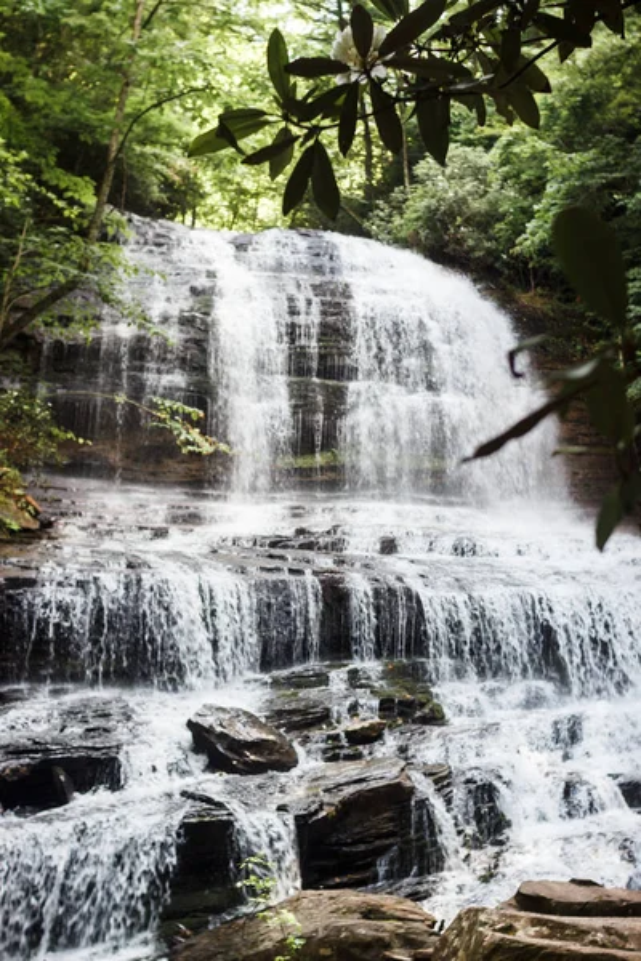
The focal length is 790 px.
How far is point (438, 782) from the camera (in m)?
6.03
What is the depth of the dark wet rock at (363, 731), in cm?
651.2
